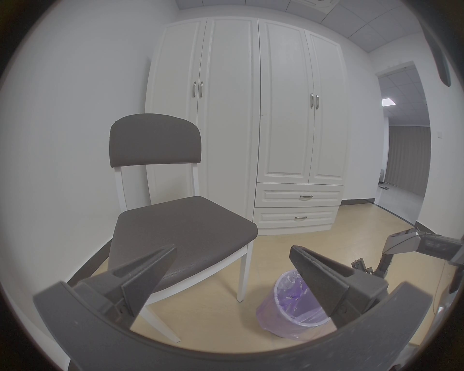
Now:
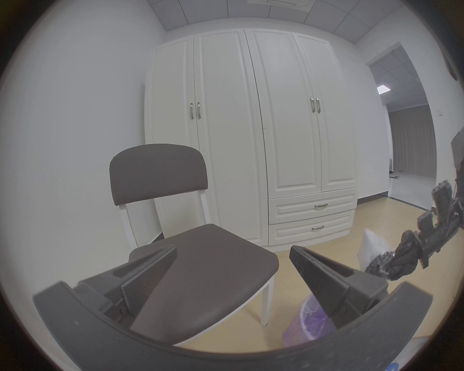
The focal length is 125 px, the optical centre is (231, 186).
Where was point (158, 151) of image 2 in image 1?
[158, 121]
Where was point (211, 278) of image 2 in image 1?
[194, 236]
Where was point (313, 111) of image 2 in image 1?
[311, 107]
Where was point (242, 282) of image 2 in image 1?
[222, 241]
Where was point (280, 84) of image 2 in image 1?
[284, 76]
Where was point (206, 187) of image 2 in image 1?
[199, 161]
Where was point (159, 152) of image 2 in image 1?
[159, 122]
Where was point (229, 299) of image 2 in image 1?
[208, 253]
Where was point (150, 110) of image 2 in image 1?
[153, 84]
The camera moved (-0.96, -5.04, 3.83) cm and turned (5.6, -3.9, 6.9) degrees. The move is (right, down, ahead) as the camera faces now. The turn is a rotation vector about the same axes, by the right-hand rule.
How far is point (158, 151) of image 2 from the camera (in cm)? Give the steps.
Same point in image 1: (158, 121)
Lens distortion: too large to triangulate
Depth by eye ≈ 42.7 cm
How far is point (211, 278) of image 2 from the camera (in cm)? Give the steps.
Same point in image 1: (194, 236)
Lens distortion: too large to triangulate
Depth by eye ≈ 24.9 cm
